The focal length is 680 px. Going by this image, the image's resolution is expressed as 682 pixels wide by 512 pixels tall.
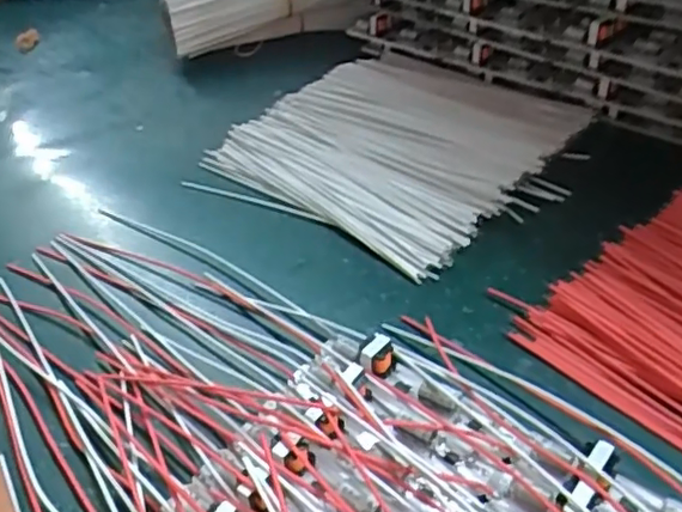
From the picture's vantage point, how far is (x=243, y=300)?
0.265 m

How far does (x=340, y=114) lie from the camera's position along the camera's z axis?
0.348 metres

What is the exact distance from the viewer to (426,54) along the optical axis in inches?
15.01

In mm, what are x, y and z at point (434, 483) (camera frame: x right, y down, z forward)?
(27, 66, 196)

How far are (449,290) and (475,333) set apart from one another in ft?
0.072

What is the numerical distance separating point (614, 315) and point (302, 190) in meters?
0.147

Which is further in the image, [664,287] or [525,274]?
[525,274]

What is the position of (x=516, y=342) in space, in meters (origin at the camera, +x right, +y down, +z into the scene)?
(0.062, 0.030, 0.240)

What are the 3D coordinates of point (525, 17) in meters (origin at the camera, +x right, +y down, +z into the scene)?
(0.092, -0.118, 0.338)

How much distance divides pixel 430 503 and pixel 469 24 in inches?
10.05

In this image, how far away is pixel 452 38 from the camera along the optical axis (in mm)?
366

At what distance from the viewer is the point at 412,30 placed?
38.4cm

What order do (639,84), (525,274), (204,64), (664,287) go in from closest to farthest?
(664,287)
(525,274)
(639,84)
(204,64)

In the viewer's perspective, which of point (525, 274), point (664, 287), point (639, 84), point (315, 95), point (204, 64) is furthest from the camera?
point (204, 64)

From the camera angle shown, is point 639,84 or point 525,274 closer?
point 525,274

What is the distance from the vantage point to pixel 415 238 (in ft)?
0.922

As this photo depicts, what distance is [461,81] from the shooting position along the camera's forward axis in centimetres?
37.5

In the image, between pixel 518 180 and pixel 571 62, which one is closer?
pixel 518 180

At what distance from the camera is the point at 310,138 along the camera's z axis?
338 mm

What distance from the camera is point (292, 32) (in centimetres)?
42.4

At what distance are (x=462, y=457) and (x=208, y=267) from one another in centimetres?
13.1

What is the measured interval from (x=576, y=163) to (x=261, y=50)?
0.210 m

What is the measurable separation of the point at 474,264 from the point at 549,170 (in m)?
0.065
